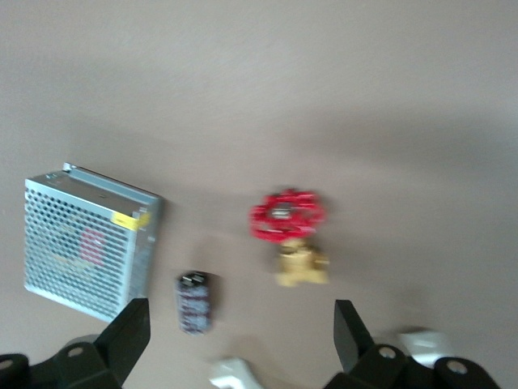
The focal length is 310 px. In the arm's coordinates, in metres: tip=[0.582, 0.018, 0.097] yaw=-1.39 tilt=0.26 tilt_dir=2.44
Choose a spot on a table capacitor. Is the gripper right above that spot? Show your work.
Table capacitor: pixel (196, 301)
Spot straight below the gripper: (274, 242)
Gap right in the image ≈ -0.063 m
Gap up in the image ≈ -0.049 m
Image right, in the arm's axes = (cos(yaw), sin(yaw)) = (cos(-1.39), sin(-1.39)) = (0.180, -0.984)
Image up, in the arm's axes = (-sin(yaw), cos(yaw)) = (0.984, 0.180)
Move = gap right × image right + gap up × image up = -0.063 × (0.180, -0.984) + (-0.049) × (0.984, 0.180) = (-0.060, 0.053) m
Goal = tip + move = (0.582, 0.018) + (-0.060, 0.053) = (0.522, 0.071) m
Length of the move = √((-0.060)² + 0.053²) = 0.080 m
Lined up (within 0.02 m)? 0.080 ≥ 0.02, so no
